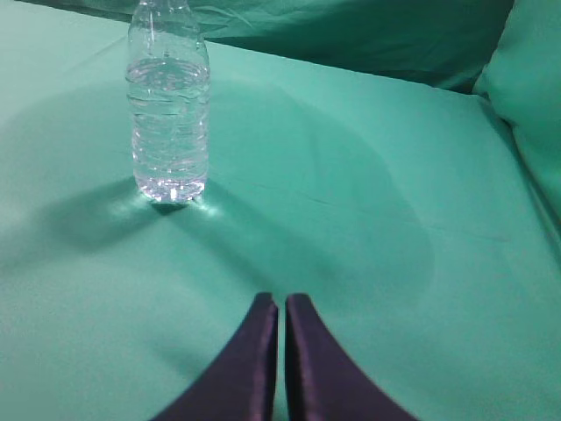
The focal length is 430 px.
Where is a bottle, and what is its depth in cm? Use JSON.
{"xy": [168, 70], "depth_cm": 29.1}
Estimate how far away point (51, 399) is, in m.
0.224
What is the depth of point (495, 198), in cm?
42.5
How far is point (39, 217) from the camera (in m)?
0.327
